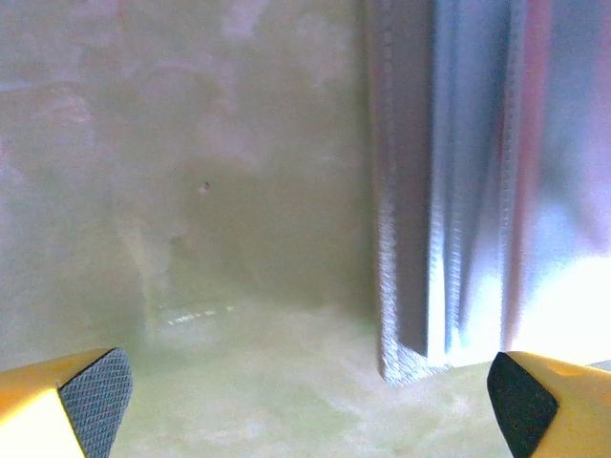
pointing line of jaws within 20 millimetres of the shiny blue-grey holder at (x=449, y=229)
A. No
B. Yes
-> A
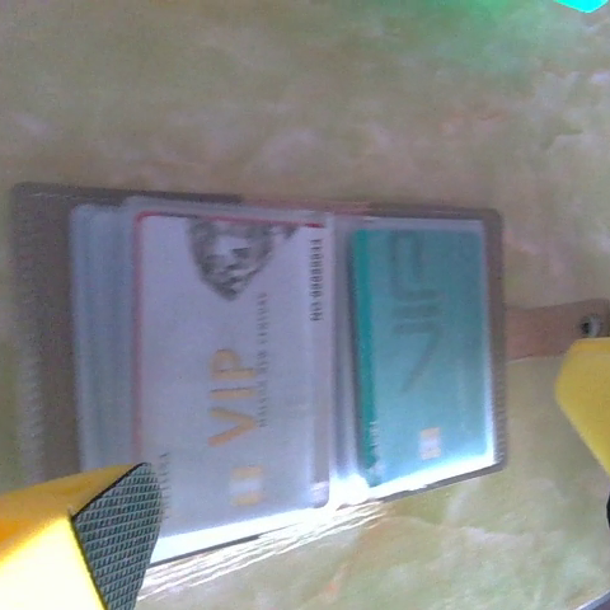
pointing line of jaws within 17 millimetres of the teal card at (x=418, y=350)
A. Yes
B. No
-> B
